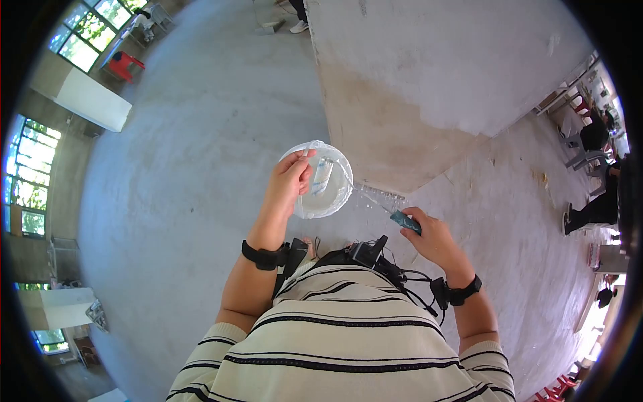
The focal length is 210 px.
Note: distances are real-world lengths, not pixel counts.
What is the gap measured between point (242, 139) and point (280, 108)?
41.4cm

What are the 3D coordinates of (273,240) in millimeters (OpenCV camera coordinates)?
(-75, 56, 318)

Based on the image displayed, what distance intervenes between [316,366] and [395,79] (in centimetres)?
51.7

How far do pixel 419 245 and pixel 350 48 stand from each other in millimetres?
406

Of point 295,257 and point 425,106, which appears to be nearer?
point 295,257

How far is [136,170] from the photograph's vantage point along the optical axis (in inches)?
64.56

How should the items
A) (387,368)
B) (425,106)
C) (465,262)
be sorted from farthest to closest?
(425,106), (465,262), (387,368)

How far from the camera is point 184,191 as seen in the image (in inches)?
62.33

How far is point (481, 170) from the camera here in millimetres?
1311

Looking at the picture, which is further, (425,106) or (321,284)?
(425,106)

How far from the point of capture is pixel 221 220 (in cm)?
152.7

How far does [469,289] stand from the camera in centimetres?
28.1

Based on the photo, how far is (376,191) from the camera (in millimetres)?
1388

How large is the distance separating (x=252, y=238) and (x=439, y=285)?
1.229 ft

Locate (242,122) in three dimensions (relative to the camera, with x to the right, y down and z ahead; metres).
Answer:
(-0.674, -0.714, 1.604)

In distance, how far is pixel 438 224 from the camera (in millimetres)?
335

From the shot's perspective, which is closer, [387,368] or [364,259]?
[387,368]

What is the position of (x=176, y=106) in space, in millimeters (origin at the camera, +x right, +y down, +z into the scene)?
(-1556, -1068, 1640)

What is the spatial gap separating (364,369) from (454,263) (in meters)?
0.25

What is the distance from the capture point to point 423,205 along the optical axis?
136.3 cm

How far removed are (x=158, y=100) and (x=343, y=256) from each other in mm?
2599

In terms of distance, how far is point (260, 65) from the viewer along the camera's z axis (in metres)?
1.54

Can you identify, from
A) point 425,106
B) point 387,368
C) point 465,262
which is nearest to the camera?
point 387,368
